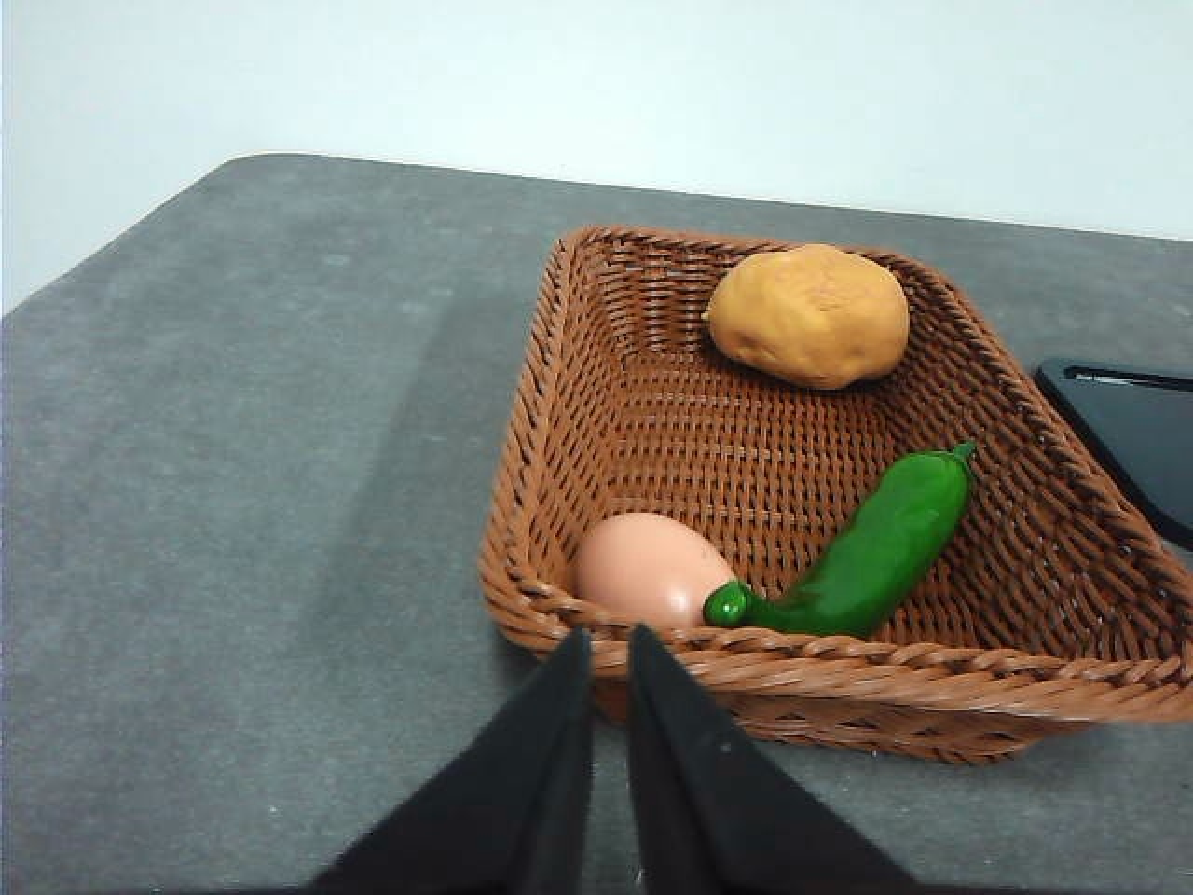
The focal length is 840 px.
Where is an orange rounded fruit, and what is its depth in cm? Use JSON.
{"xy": [808, 314], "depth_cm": 37.8}
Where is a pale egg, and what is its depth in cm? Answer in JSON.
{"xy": [649, 565], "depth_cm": 24.4}
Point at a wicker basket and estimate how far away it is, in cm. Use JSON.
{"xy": [539, 411], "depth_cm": 28.2}
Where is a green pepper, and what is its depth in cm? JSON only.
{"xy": [867, 550], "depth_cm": 27.8}
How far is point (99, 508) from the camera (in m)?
0.312
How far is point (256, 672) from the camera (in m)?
0.257
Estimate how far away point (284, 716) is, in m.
0.244
